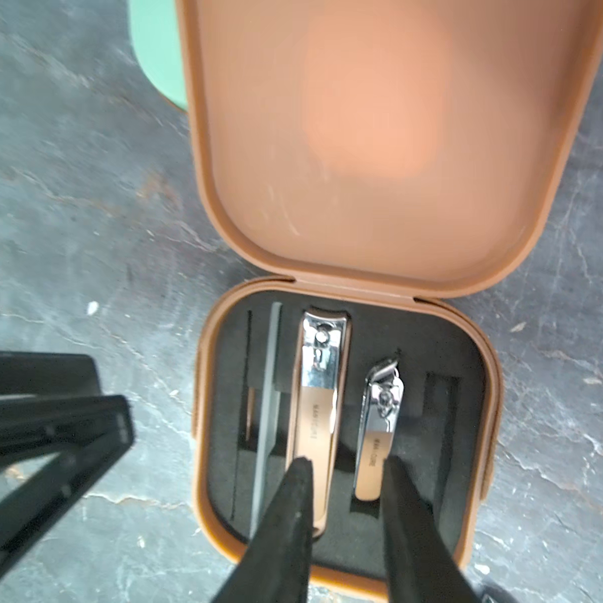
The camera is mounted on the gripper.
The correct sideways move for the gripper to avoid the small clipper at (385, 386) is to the left.
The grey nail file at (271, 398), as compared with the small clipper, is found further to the left in the image.
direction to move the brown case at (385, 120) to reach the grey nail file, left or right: left
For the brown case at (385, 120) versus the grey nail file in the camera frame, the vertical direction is up.
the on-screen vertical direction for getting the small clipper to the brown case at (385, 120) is up
